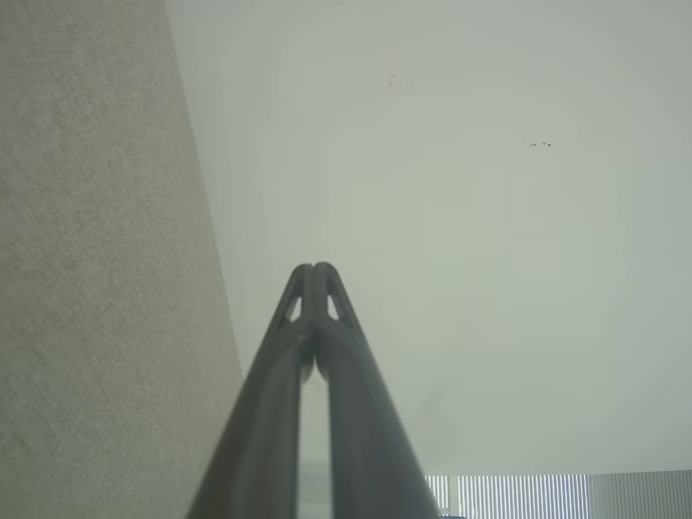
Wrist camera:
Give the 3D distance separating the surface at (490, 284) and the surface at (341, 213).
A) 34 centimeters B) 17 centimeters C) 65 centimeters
A
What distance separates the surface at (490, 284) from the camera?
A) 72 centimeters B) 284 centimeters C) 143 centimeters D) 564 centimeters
A
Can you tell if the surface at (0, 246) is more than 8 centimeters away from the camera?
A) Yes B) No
A
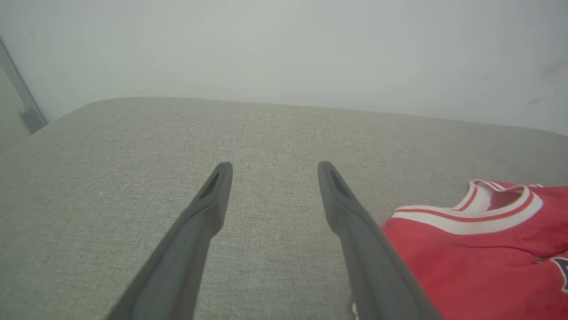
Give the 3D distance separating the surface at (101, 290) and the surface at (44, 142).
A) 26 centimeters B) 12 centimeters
A
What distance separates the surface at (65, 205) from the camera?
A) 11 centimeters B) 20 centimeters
B
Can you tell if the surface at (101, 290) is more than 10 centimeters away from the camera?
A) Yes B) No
A
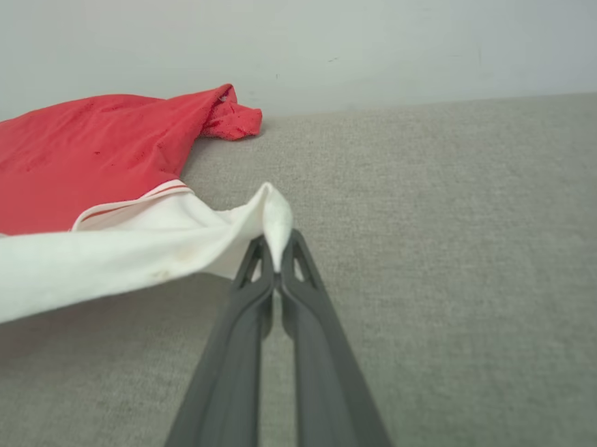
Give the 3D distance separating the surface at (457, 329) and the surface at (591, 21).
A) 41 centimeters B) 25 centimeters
A
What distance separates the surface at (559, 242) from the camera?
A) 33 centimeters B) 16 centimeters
B
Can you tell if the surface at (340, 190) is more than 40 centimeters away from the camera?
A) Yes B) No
B
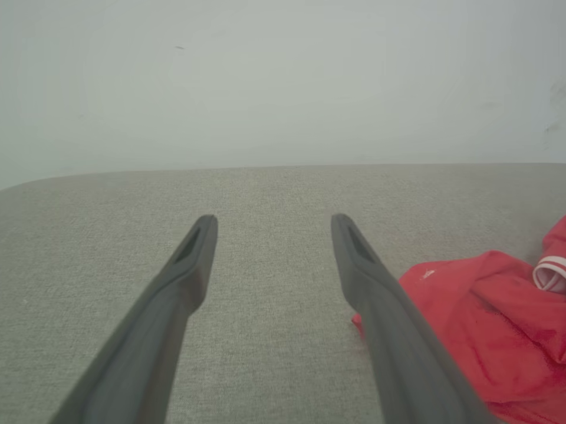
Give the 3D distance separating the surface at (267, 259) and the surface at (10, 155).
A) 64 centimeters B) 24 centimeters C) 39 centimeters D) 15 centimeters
A
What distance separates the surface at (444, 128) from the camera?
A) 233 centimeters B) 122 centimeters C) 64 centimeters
C
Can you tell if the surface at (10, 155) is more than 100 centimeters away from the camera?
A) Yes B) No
B
